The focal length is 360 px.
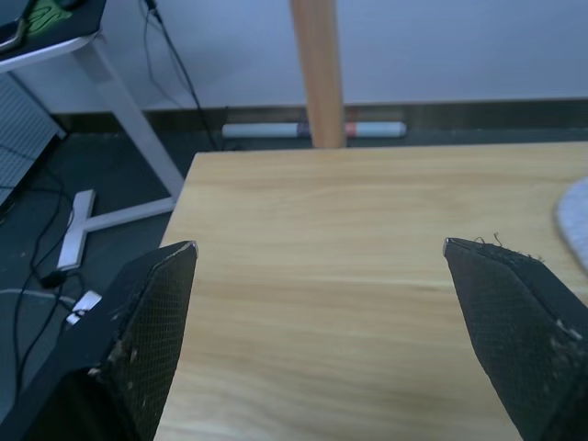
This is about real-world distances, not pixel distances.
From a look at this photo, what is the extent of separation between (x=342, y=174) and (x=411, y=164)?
48 millimetres

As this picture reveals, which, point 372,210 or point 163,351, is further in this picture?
point 372,210

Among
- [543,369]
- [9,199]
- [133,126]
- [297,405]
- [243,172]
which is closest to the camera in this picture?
[543,369]

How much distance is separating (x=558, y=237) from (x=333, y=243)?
0.125m

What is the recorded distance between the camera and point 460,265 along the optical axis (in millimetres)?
95

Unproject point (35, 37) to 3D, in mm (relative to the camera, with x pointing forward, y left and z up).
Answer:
(582, 421, 295)

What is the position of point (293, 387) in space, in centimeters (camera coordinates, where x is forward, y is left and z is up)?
(17.9, 0.0, -8.5)

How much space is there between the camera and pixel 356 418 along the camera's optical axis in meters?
0.165

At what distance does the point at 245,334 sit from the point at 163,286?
0.131 metres

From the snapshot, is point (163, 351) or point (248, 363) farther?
point (248, 363)

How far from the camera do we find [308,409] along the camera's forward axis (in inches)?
6.76

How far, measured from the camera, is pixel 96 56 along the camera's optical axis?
0.703m

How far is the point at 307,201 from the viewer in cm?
24.7

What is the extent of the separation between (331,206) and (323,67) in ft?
0.291

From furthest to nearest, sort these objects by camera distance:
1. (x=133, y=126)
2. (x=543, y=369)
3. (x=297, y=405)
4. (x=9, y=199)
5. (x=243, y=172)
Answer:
1. (x=9, y=199)
2. (x=133, y=126)
3. (x=243, y=172)
4. (x=297, y=405)
5. (x=543, y=369)

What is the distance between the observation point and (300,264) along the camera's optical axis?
21.9 cm

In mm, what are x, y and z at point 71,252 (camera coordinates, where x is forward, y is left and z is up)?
(1093, 680, -105)

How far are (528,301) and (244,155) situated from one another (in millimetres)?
245

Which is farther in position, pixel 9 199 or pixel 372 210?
pixel 9 199

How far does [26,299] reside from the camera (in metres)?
1.054

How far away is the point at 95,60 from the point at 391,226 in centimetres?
73.5

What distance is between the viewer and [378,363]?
177 mm

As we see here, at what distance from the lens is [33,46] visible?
0.572m
